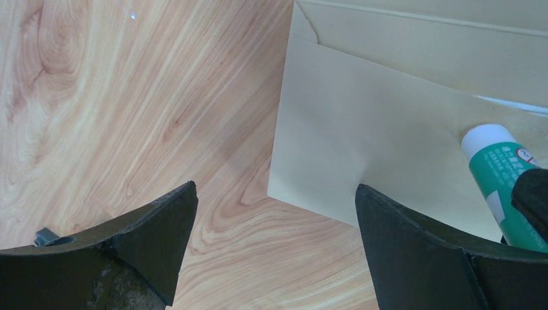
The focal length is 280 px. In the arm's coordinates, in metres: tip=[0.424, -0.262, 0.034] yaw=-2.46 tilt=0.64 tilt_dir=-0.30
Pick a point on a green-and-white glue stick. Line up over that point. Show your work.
Green-and-white glue stick: at (501, 159)
Spot straight below the gripper: (289, 176)
Offset right in the image ≈ 0.090 m
Offset up in the image ≈ 0.035 m
Image right, in the arm's axes = (cos(yaw), sin(yaw)) = (cos(-2.46), sin(-2.46)) = (-0.777, -0.630)
Image up, in the arm's axes = (-sin(yaw), cos(yaw)) = (0.630, -0.777)
Move = offset right * image right + offset up * image up = 0.090 * (-0.777, -0.630) + 0.035 * (0.630, -0.777) = (-0.048, -0.084) m
Goal = tip + move = (0.424, -0.262) + (-0.048, -0.084) = (0.376, -0.346) m
Distance to move = sqrt((-0.048)^2 + (-0.084)^2) = 0.097 m
Already lined up (within 0.02 m)? 0.097 >= 0.02, so no
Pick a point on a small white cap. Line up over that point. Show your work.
Small white cap: at (486, 135)
Spot straight below the gripper: (289, 176)
Offset right in the image ≈ 0.088 m
Offset up in the image ≈ 0.040 m
Image right, in the arm's axes = (cos(yaw), sin(yaw)) = (cos(-2.46), sin(-2.46)) = (-0.777, -0.630)
Image up, in the arm's axes = (-sin(yaw), cos(yaw)) = (0.630, -0.777)
Move = offset right * image right + offset up * image up = 0.088 * (-0.777, -0.630) + 0.040 * (0.630, -0.777) = (-0.043, -0.087) m
Goal = tip + move = (0.424, -0.262) + (-0.043, -0.087) = (0.381, -0.349) m
Distance to move = sqrt((-0.043)^2 + (-0.087)^2) = 0.097 m
Already lined up (within 0.02 m)? 0.097 >= 0.02, so no
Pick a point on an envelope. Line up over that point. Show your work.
Envelope: at (402, 75)
Spot straight below the gripper: (289, 176)
Offset right in the image ≈ 0.053 m
Offset up in the image ≈ 0.060 m
Image right, in the arm's axes = (cos(yaw), sin(yaw)) = (cos(-2.46), sin(-2.46)) = (-0.777, -0.630)
Image up, in the arm's axes = (-sin(yaw), cos(yaw)) = (0.630, -0.777)
Move = offset right * image right + offset up * image up = 0.053 * (-0.777, -0.630) + 0.060 * (0.630, -0.777) = (-0.003, -0.080) m
Goal = tip + move = (0.424, -0.262) + (-0.003, -0.080) = (0.421, -0.342) m
Distance to move = sqrt((-0.003)^2 + (-0.080)^2) = 0.080 m
Already lined up (within 0.02 m)? 0.080 >= 0.02, so no
